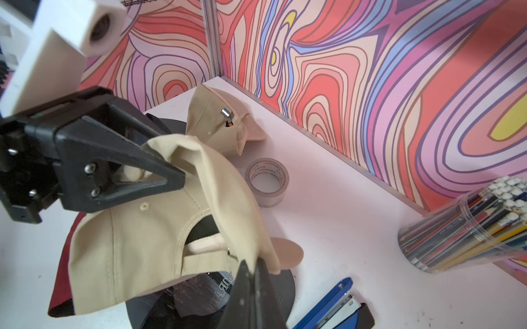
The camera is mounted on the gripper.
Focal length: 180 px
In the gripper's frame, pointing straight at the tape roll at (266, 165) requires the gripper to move down.
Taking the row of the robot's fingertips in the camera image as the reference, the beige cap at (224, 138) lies above it.
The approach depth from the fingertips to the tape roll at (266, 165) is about 33.9 centimetres.
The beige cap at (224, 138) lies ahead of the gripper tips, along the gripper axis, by 32.2 centimetres.
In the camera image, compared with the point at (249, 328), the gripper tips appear higher.
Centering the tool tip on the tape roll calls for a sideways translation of 2.5 centimetres right.
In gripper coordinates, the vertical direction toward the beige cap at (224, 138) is down.
